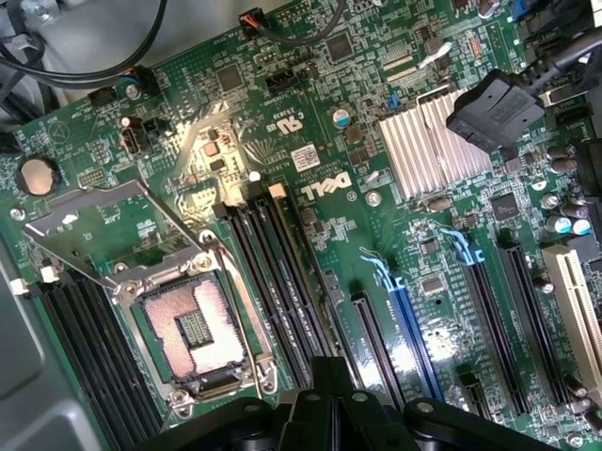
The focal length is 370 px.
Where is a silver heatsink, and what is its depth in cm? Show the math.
Pixel: (429, 157)
Endpoints: (418, 104), (449, 184)
Size in pixels = sqrt((449 - 418)**2 + (184 - 104)**2) = 86 px
Actual size ~ 4.2 cm
Depth = focal length * actual size / size in pixels = 370 * 4.2 / 86 = 18.1 cm
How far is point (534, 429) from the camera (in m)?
0.207
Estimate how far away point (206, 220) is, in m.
0.208
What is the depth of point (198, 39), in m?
0.206
